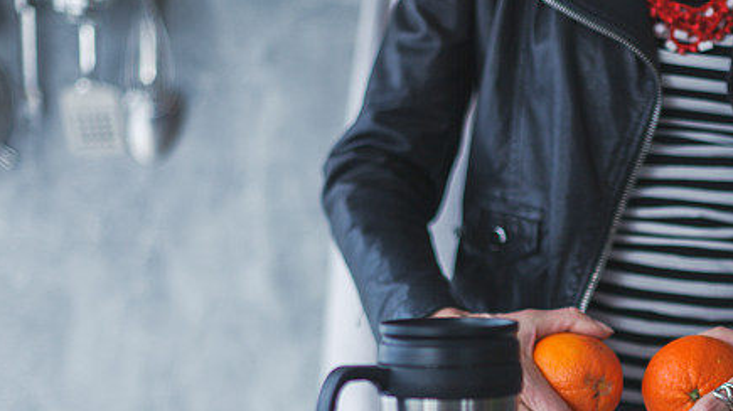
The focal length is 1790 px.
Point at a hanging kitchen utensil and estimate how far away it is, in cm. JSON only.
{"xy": [91, 101], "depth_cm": 260.7}
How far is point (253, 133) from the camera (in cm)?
269.1
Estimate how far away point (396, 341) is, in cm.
107.1
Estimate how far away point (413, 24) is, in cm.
158.8
